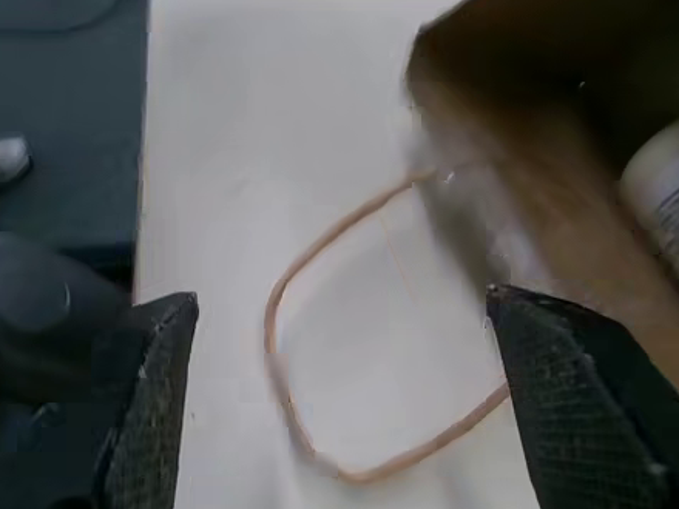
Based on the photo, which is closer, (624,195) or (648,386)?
(648,386)

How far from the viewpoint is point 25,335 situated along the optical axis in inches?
14.70

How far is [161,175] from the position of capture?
0.252 m

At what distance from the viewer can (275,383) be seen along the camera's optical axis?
200 millimetres

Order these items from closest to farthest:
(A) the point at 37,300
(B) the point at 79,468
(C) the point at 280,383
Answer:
(B) the point at 79,468 < (C) the point at 280,383 < (A) the point at 37,300

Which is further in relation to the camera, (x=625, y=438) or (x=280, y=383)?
(x=280, y=383)

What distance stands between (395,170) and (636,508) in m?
0.201

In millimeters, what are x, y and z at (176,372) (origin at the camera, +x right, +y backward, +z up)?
(-23, -84, -17)

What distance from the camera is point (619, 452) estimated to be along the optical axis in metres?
0.067

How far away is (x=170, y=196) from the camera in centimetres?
24.5

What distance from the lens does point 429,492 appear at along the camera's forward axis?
18.4cm

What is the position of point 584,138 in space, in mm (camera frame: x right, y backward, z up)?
(91, -235, 43)

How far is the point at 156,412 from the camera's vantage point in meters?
0.073

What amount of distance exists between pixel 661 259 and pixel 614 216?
0.020 m

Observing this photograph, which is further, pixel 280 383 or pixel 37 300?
pixel 37 300

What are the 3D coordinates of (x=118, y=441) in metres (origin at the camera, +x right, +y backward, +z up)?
(-0.023, -0.060, -0.019)

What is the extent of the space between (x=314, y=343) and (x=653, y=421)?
15.0cm

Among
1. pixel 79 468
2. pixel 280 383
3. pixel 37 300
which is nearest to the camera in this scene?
pixel 79 468

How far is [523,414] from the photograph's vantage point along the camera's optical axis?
9.2 cm

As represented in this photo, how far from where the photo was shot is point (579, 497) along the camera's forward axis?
75mm

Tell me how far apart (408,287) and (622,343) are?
0.480 ft

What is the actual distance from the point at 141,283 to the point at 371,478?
107 mm

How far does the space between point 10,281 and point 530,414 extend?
1.225ft
